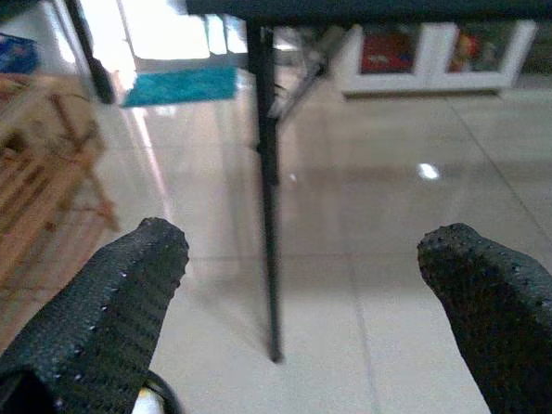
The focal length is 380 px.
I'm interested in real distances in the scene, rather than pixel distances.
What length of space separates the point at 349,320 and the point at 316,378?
0.492ft

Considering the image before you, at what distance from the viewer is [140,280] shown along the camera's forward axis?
7.5cm

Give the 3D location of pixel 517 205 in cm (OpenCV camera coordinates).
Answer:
(70.9, -0.4, 107.7)

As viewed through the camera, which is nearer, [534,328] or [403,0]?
[534,328]

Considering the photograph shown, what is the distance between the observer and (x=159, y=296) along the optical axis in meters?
0.085

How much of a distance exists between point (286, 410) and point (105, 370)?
769 millimetres

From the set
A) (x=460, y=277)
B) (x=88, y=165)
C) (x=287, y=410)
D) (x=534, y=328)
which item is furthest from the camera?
(x=88, y=165)

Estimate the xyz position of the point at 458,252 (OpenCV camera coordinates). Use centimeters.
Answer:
(4.2, 1.1, 8.5)

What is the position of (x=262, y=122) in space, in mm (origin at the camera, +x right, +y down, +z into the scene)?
(-18, -110, 483)

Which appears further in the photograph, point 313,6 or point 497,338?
point 313,6

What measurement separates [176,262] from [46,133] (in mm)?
1129

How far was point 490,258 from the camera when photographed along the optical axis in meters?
0.076

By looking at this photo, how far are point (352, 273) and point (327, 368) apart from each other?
0.810 feet

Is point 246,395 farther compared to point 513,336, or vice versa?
point 246,395

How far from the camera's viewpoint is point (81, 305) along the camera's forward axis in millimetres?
63

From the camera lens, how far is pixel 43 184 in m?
0.949

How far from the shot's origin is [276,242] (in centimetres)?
63.0

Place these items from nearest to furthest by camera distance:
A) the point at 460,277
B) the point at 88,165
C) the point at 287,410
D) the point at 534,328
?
the point at 534,328 → the point at 460,277 → the point at 287,410 → the point at 88,165

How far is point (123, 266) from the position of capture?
2.84 inches

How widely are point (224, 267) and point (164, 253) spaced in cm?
91.2

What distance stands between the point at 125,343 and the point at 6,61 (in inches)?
46.56

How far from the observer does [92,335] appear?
0.060m

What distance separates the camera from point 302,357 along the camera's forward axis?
2.637 feet
